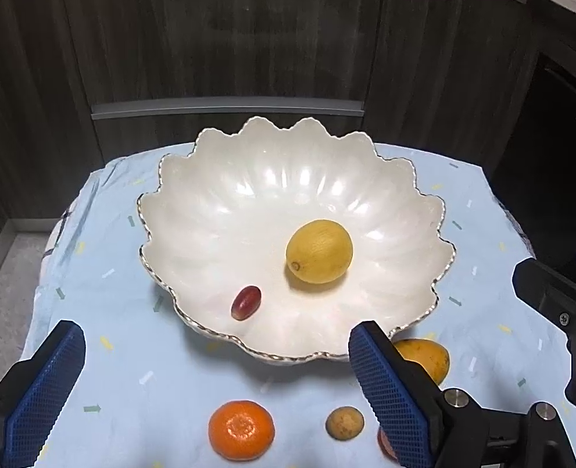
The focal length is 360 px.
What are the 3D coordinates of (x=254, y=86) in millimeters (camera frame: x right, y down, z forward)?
(-58, -291, 663)

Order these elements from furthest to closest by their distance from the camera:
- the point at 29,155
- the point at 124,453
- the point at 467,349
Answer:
the point at 29,155, the point at 467,349, the point at 124,453

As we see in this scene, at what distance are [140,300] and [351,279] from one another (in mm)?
197

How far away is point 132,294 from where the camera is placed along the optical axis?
0.299 meters

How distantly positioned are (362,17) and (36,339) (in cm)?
70.1

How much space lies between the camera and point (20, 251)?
0.861 m

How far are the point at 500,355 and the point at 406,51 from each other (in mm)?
584

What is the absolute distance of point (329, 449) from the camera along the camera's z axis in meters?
0.235

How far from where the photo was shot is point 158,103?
2.154 feet

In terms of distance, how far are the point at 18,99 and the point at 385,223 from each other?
0.765 metres

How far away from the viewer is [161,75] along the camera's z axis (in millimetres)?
615

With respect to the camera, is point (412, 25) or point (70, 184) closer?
point (412, 25)

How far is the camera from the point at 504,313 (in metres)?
0.326

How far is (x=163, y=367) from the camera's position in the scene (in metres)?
0.262

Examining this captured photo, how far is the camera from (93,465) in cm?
19.3

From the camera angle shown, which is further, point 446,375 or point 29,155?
point 29,155

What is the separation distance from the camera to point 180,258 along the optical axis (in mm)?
305

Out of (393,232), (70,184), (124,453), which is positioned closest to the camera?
(124,453)

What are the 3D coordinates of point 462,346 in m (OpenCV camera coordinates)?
(0.172, 0.106, 0.302)

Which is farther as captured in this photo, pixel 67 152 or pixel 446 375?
pixel 67 152

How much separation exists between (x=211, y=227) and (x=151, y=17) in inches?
17.59

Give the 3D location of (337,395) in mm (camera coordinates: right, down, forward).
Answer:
(44, 129, 266)

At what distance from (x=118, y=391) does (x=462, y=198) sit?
455mm
